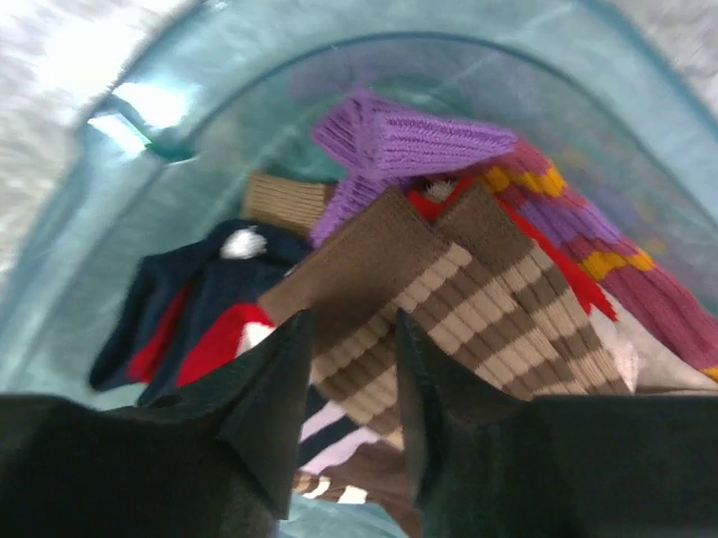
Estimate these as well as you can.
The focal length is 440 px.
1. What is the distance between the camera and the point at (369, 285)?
15.0 centimeters
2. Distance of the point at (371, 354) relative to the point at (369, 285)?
2.5 centimeters
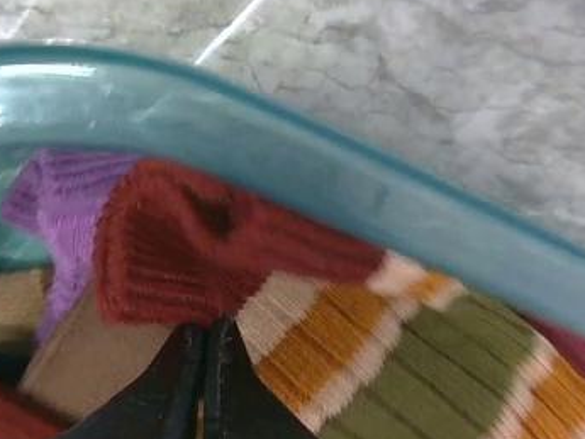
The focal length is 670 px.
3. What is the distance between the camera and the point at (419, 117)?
19.3 centimeters
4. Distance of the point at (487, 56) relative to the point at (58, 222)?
12.3 centimeters
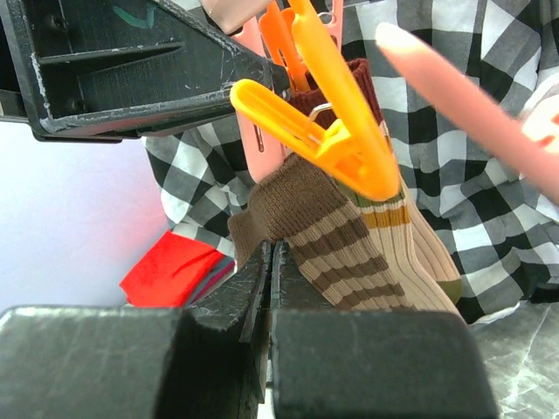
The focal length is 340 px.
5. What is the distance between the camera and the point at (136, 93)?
12.9 centimeters
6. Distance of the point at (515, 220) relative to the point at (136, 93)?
44.9 centimeters
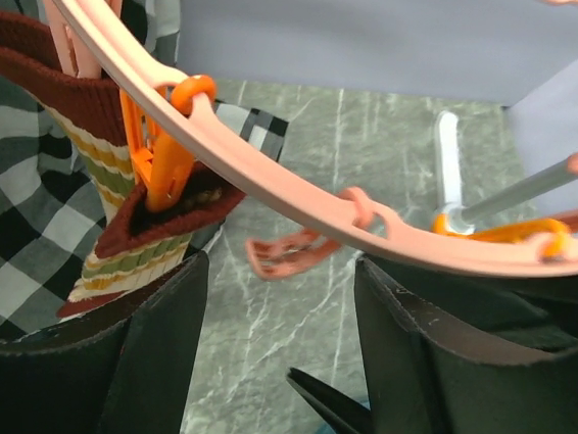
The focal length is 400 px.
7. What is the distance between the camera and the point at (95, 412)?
6.5 centimeters
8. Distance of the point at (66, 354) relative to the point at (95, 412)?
1.4 centimeters
